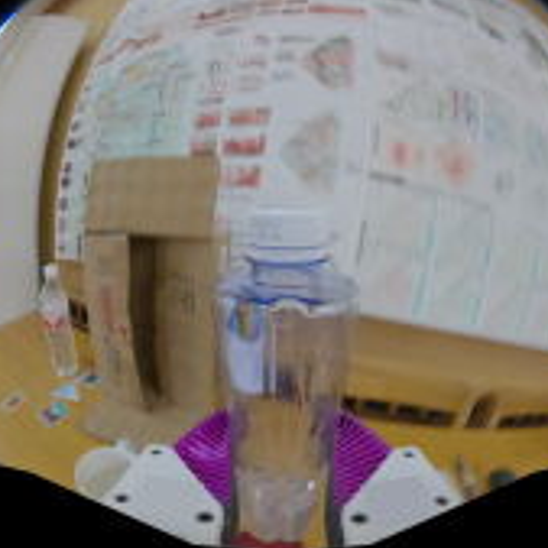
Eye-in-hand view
point column 264, row 157 observed depth (cm)	47.9
farther from camera (point column 128, row 270 vs point column 381, row 429)	point column 381, row 429
depth at point column 419, row 170 (cm)	41.0
distance between point column 468, row 439 and point column 381, row 429 (cm)	19.8
